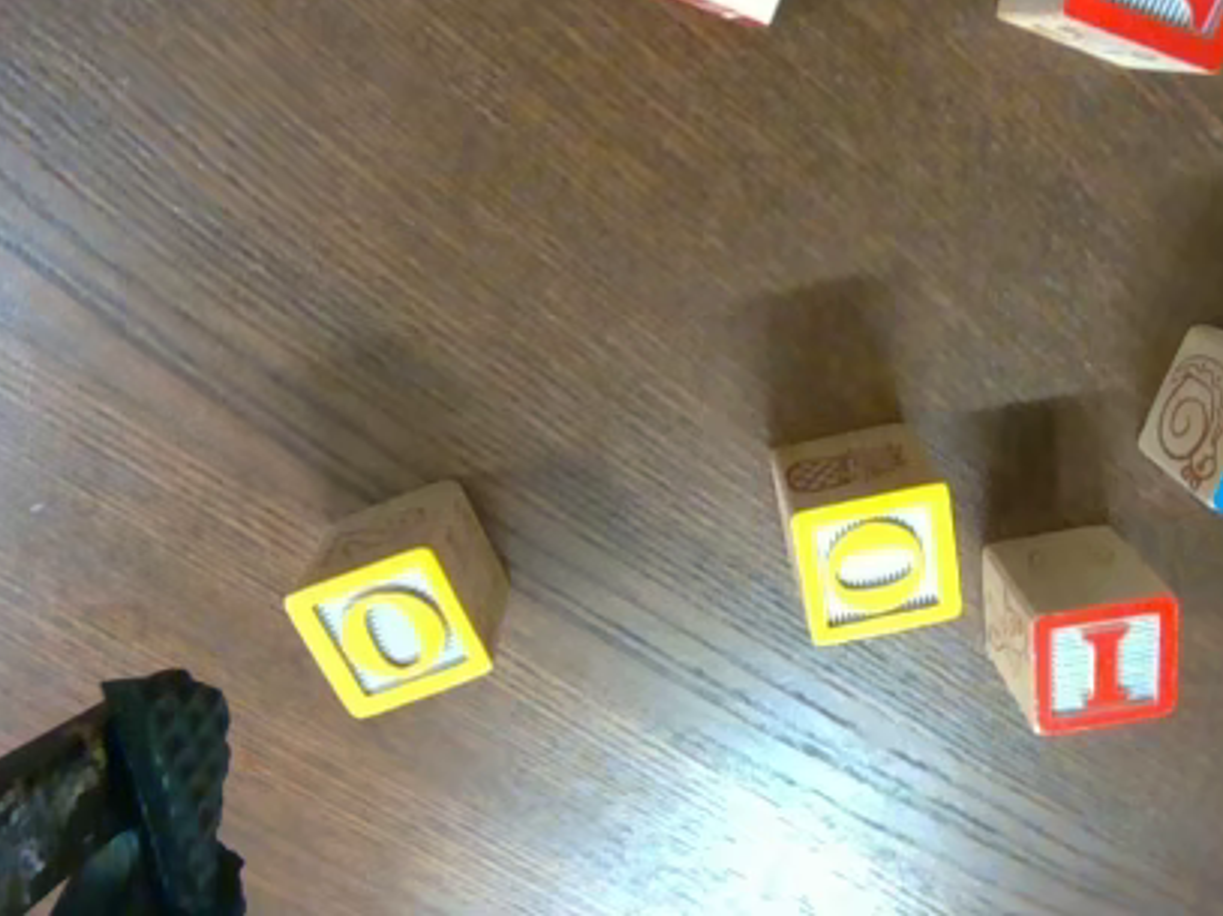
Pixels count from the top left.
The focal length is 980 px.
Q1. Could you tell me the width of the yellow cube @ column 860, row 491, in cm? A rough figure will do. Number only.
A1. 3

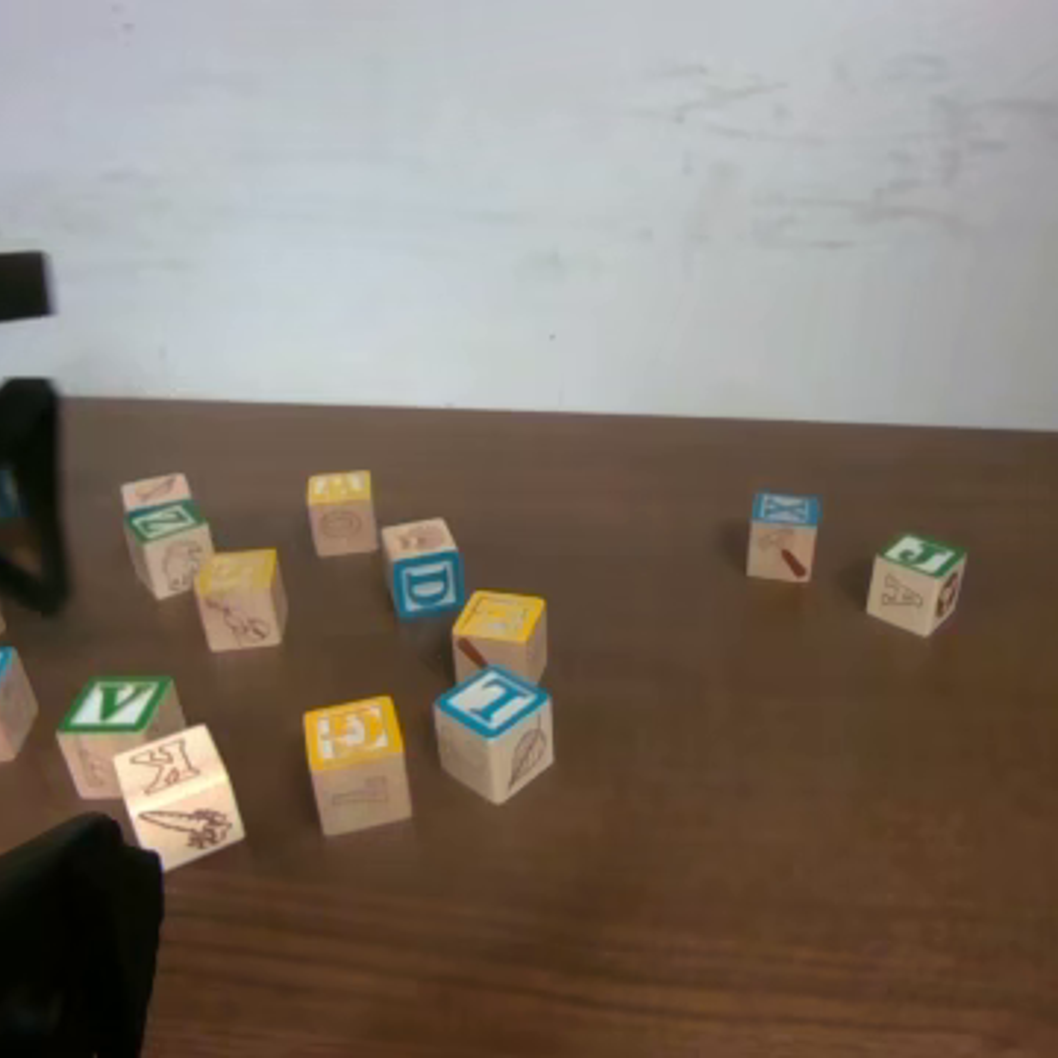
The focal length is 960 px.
Q2. Could you tell me the width of the cube @ column 498, row 709, in cm? A rough figure will do. Number only.
A2. 4

